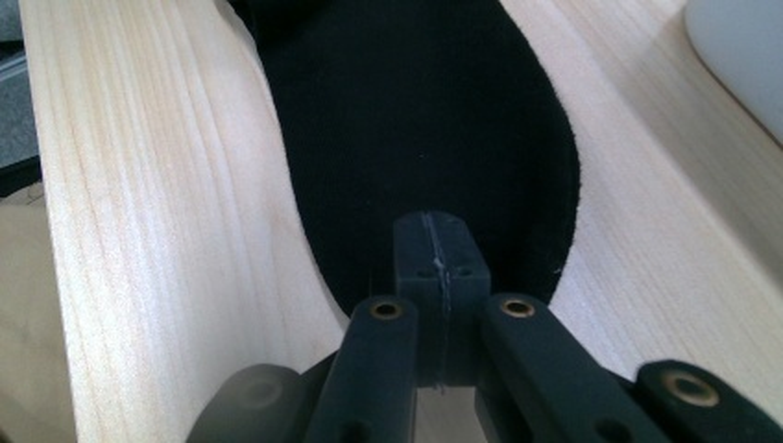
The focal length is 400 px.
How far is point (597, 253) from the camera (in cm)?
11.4
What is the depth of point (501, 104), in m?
0.12
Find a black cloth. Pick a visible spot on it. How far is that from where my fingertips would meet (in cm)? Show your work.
Where the fingertips would meet: at (422, 244), depth ≈ 11.2 cm
Black cloth: at (421, 115), depth ≈ 11.9 cm
Ahead = object depth − fingertip depth = 11.9 − 11.2 = 0.7 cm
Right of the fingertips ≈ 0.0 cm
Down from the fingertips ≈ -3.8 cm
Distance = √(ahead² + right² + down²) = √(0.7² + 0.0² + (-3.8)²) = 3.9 cm
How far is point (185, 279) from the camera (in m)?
0.12
